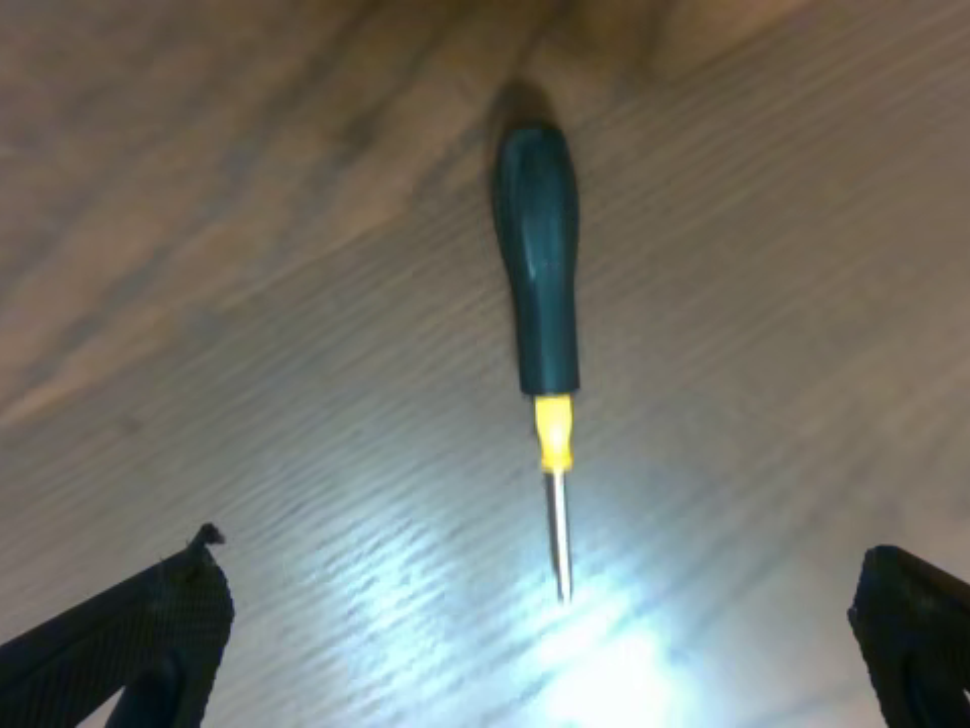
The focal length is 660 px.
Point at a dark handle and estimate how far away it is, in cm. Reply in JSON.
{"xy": [534, 183], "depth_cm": 17.5}
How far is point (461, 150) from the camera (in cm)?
18.7
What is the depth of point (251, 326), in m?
0.193
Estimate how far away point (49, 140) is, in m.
0.177
